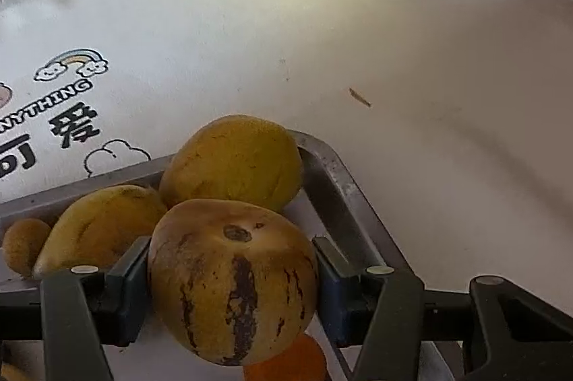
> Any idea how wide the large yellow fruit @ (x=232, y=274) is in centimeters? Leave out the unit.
4
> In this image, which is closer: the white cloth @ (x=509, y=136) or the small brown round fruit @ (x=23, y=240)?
small brown round fruit
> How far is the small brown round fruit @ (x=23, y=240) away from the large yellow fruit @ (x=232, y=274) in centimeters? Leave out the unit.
17
